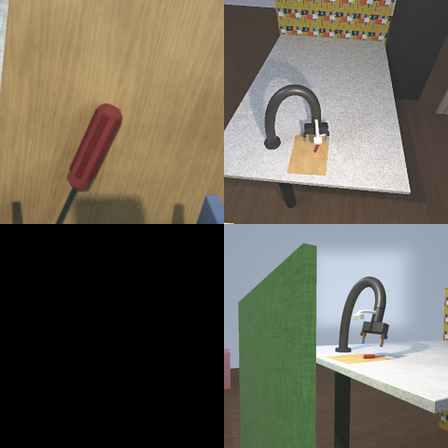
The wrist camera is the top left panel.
Q: what's the real distance the screwdriver at pixel <91, 152> to the spot at <184, 219>
Use a full sentence.
A: The direct distance between the screwdriver at pixel <91, 152> and the spot at <184, 219> works out to 4.0 inches.
Q: If I'm looking through this camera, how far away is the screwdriver at pixel <91, 152>? Use a full sentence.
A: The screwdriver at pixel <91, 152> has a depth from the camera of 6.9 inches.
Q: distance from camera to the spot at <53, 176>? Use a full sentence.
A: From the viewpoint of this photo, the spot at <53, 176> is 7.8 inches away.
Q: From the camera, how far is the spot at <51, 8>? Use a full sentence.
A: The spot at <51, 8> has a depth from the camera of 6.4 inches.
Q: How much distance separates the camera from the spot at <51, 75>? Use a full sentence.
A: Seen from the camera, the spot at <51, 75> lies at a depth of 6.9 inches.
